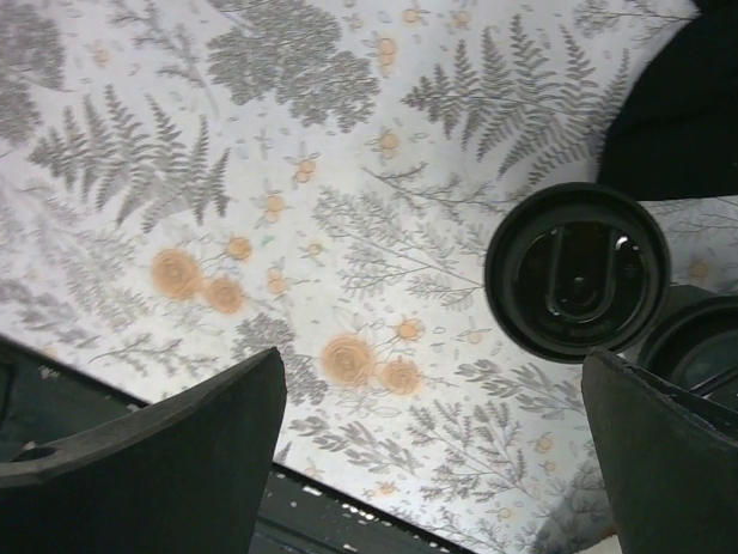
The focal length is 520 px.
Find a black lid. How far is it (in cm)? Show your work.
Location: (577, 272)
Edge pixels: (495, 232), (656, 312)
Size in pixels = sqrt((656 - 495)^2 + (312 - 232)^2) = 180 px
Real size ≈ 8.4 cm
Distance from the camera = focal length * real size / size in pixels = 520 * 8.4 / 180 = 24.3 cm
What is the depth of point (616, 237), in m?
0.23
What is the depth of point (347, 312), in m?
0.39
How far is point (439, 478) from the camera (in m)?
0.41
